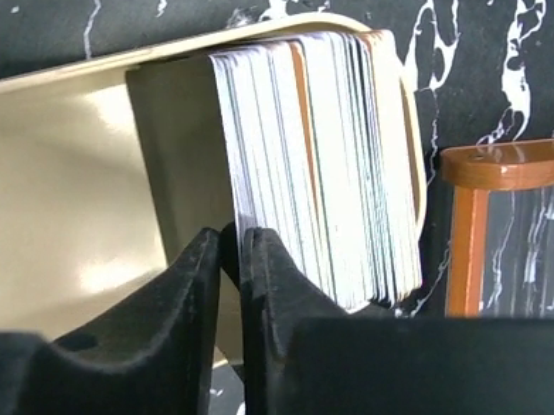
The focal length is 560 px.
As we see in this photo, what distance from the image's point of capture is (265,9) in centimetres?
20.3

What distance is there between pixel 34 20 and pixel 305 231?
0.358 feet

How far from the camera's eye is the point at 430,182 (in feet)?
0.832

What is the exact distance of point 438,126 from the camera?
24.8cm

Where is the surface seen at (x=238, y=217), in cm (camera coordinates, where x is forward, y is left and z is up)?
(15.0, 1.0, -0.3)

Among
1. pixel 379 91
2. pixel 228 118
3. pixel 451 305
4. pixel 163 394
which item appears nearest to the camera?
pixel 163 394

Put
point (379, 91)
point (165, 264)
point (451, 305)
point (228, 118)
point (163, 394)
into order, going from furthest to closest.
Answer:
point (451, 305) → point (165, 264) → point (379, 91) → point (228, 118) → point (163, 394)

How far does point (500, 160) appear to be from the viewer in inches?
8.84

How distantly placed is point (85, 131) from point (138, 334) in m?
0.124

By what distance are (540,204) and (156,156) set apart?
0.658 ft

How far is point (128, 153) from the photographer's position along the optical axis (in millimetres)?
193

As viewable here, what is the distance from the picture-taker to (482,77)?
0.825 ft

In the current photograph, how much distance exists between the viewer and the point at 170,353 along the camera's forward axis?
69mm

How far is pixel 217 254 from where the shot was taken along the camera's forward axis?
13.1cm

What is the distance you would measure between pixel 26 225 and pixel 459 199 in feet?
0.552

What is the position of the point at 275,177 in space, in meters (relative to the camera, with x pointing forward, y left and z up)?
(0.154, 0.000, 0.008)

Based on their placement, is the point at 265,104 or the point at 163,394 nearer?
the point at 163,394

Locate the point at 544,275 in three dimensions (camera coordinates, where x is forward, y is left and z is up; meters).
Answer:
(0.298, -0.141, -0.036)

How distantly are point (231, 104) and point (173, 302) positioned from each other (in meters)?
0.068

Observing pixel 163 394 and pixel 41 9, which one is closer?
pixel 163 394

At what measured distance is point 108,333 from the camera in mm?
78

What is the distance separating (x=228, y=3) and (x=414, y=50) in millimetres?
84

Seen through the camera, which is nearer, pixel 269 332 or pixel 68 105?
pixel 269 332
